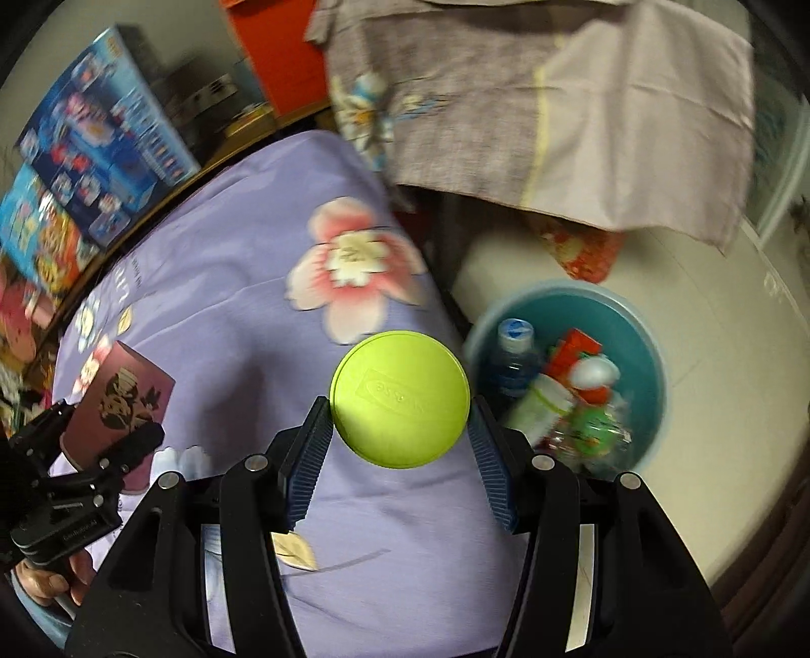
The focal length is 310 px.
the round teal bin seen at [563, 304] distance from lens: 33 cm
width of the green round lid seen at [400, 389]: 5 cm
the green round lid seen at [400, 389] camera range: 12 cm
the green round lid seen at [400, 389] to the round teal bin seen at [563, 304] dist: 29 cm
